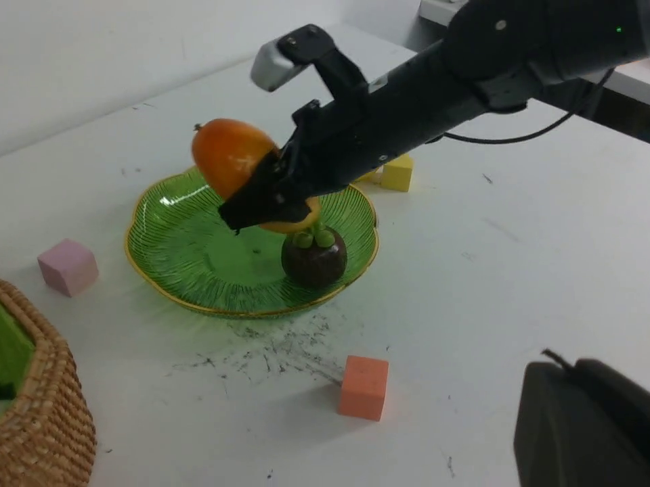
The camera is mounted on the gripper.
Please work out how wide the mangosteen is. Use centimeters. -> ~6.1 centimeters
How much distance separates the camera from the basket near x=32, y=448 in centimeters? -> ~35.9 centimeters
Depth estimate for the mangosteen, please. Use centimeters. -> ~55.4 centimeters
